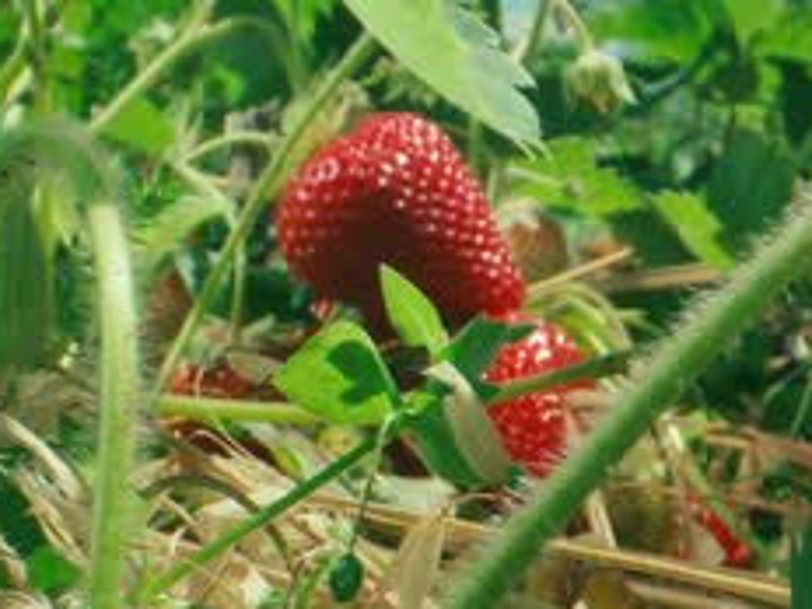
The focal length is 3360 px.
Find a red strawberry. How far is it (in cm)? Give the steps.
Location: (397, 222)
Endpoints: (292, 180), (523, 285)
Span in the image = sqrt((523 - 292)^2 + (285 - 180)^2) = 254 px
Real span ≈ 4.0 cm
Depth = focal length * real span / span in the image = 3360 * 4.0 / 254 = 52.9 cm
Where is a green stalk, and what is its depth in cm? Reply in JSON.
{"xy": [701, 351], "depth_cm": 29.9}
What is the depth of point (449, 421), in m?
0.410
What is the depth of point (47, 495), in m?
0.390
